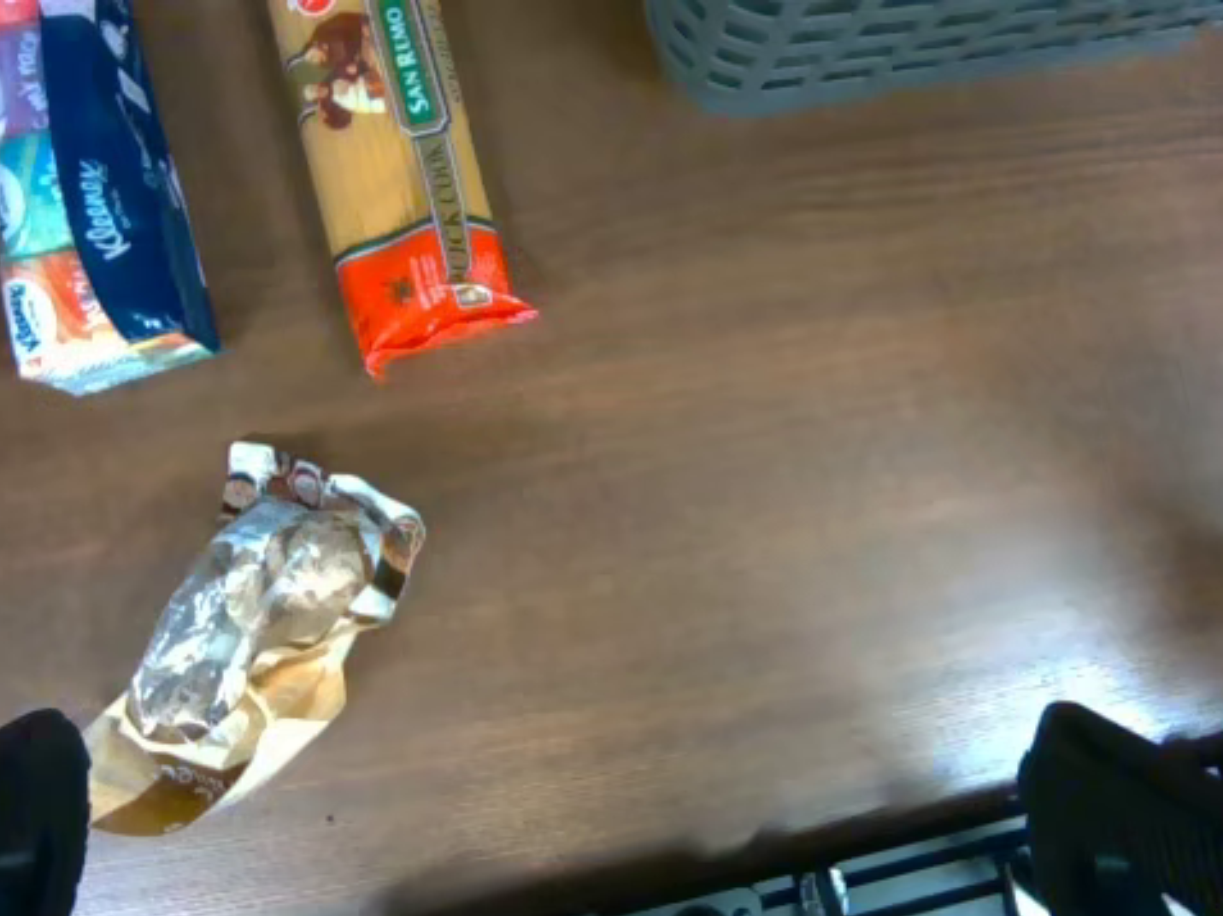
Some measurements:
Query: need width of the packet at x=293, y=581
Round it. Don't use digits.
Result: Nine centimetres
Query: how long is the packet at x=293, y=581
Round it. Don't use digits.
Result: Eighteen centimetres
